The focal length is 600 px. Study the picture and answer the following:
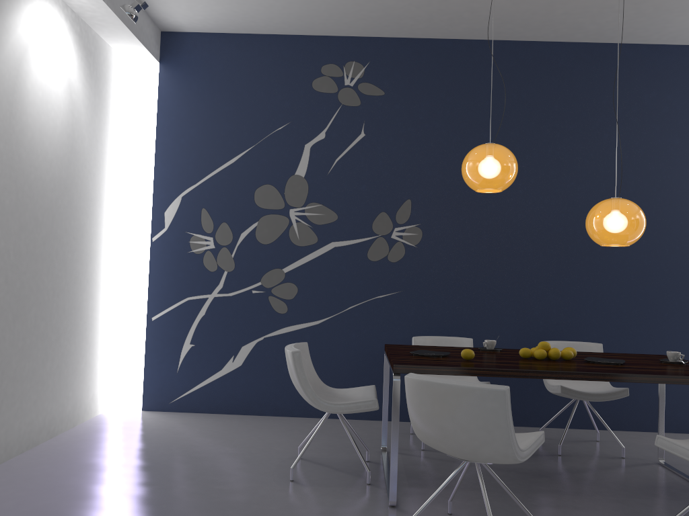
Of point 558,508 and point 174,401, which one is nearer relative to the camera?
point 558,508

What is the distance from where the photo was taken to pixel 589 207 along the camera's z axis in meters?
5.38

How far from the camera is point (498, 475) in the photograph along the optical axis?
12.8ft

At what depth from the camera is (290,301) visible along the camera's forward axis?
5409mm

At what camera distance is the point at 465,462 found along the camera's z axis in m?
2.88

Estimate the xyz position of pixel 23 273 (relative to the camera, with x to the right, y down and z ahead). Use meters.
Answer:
(-2.12, 0.10, 3.94)

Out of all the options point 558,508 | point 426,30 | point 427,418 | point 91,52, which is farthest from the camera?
point 426,30

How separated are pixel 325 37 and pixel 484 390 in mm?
4000

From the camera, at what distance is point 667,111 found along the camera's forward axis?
540cm

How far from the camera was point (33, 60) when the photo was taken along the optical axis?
13.1 ft

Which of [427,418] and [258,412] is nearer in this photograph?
[427,418]

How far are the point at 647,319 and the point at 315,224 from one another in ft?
10.1

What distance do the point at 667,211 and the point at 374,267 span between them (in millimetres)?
2681

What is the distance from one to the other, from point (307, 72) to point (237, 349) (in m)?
2.62

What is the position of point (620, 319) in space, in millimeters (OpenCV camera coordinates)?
(2462, 550, 5331)

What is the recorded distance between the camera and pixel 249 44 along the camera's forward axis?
5.52 metres

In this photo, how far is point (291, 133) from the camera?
547cm

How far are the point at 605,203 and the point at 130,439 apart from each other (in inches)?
147

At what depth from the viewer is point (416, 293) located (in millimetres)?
5386

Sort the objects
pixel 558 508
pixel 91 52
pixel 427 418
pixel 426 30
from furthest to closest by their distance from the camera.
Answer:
pixel 426 30, pixel 91 52, pixel 558 508, pixel 427 418

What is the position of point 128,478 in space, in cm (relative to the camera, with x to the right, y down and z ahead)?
(-130, 133, 360)

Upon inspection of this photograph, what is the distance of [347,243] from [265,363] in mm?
1313
